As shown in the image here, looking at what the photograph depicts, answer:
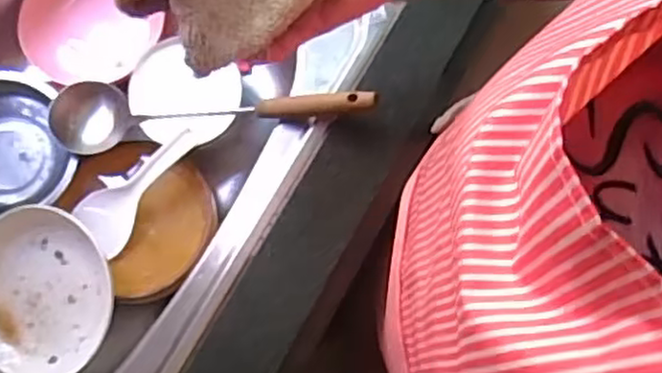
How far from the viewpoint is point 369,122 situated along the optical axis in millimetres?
601

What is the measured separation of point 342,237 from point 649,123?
13.76 inches

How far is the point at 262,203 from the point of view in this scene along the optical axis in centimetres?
58.0

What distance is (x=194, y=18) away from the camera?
0.395 m

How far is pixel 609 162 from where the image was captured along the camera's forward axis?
245 millimetres

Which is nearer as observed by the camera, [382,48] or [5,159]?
[382,48]

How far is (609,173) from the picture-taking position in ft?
0.803

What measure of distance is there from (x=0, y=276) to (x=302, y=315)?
0.999 feet

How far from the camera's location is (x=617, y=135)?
23.9cm

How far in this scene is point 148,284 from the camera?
660 millimetres

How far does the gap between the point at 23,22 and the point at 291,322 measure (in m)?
0.409

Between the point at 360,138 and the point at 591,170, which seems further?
the point at 360,138

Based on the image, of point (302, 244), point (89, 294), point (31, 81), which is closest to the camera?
point (302, 244)

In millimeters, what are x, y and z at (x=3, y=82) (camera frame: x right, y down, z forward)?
(-315, -99, 681)

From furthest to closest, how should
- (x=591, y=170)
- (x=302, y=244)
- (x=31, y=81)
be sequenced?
(x=31, y=81) → (x=302, y=244) → (x=591, y=170)

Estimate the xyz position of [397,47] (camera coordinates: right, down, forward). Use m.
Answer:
(0.056, -0.118, 0.604)

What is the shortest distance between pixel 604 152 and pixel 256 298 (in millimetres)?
349

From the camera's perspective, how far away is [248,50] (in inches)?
15.96

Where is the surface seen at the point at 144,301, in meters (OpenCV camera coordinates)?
(-0.171, 0.105, 0.644)

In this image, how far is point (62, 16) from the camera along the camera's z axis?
71.3 cm

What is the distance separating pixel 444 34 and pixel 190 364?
33.9cm

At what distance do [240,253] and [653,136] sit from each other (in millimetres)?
383

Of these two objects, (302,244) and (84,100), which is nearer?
(302,244)
